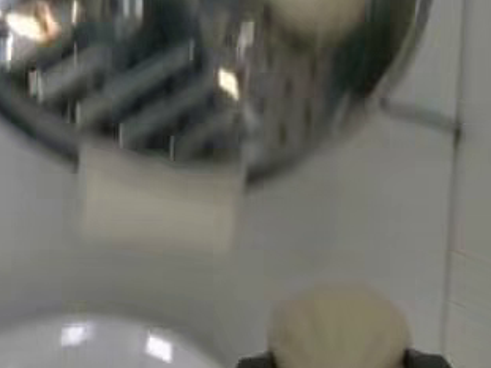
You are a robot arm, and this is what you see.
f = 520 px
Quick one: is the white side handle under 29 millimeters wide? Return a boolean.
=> false
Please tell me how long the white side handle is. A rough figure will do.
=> It comes to about 83 millimeters.
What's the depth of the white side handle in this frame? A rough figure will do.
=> Maybe 274 millimeters.
